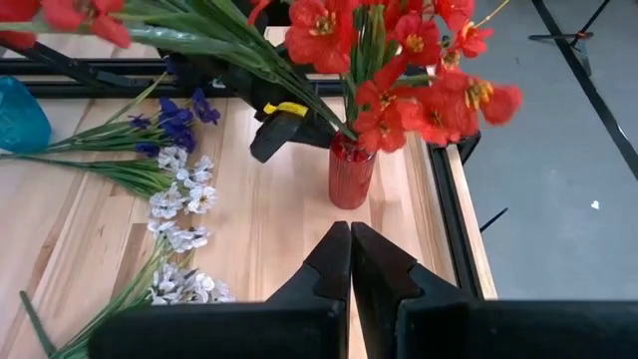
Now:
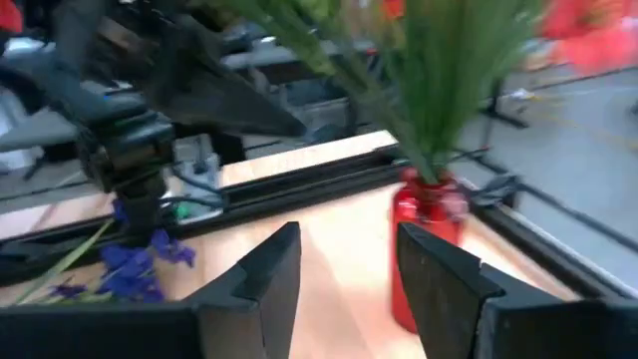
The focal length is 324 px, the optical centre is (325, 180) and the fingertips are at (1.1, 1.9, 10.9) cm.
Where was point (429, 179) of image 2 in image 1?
[350, 136]
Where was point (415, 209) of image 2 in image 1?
[342, 152]
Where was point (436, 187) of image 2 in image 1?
[354, 143]
